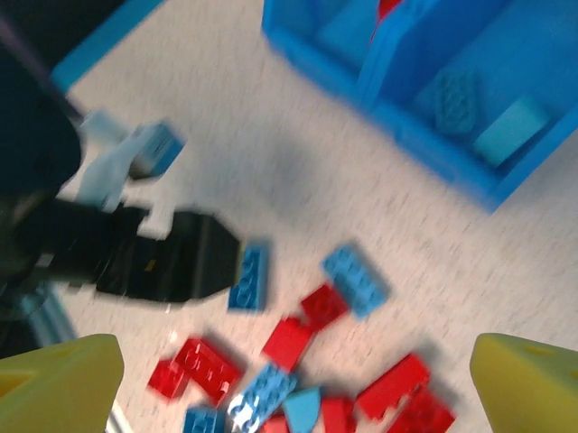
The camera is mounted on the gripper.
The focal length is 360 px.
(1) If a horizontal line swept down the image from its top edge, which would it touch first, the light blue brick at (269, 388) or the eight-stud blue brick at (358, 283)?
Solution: the eight-stud blue brick
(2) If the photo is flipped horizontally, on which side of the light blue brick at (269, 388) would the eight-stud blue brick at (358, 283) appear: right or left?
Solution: left
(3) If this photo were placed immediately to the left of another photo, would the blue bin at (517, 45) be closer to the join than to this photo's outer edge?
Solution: yes
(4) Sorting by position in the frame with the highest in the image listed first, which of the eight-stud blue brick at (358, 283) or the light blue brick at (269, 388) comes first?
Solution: the eight-stud blue brick
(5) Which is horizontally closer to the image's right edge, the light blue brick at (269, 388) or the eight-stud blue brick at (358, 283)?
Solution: the eight-stud blue brick
